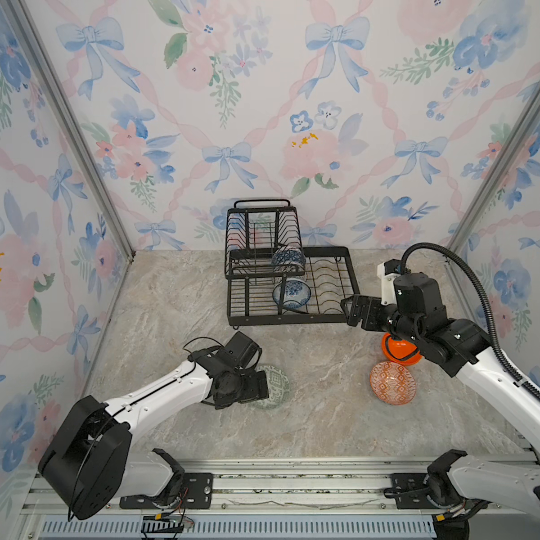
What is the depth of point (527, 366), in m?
0.887
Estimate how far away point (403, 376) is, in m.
0.895
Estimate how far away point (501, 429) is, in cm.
84.8
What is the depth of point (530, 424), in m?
0.440
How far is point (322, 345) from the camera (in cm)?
99.6
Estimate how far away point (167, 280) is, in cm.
114.8
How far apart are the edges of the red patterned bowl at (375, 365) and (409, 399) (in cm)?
11.5
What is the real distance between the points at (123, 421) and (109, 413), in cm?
2.4
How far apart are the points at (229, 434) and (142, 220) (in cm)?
75.1
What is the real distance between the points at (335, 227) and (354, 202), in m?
0.117
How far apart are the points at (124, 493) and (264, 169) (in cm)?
86.1
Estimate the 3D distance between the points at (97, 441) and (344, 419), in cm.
59.4
